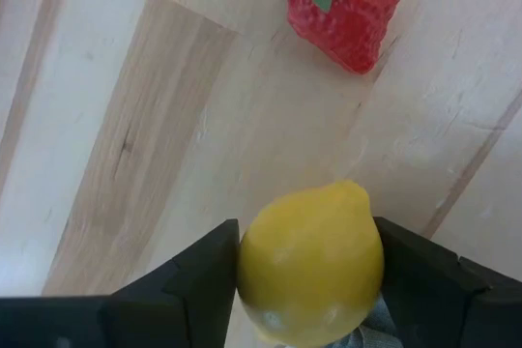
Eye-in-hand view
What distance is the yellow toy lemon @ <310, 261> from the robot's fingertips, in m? 0.03
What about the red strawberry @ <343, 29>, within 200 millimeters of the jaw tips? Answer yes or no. Yes
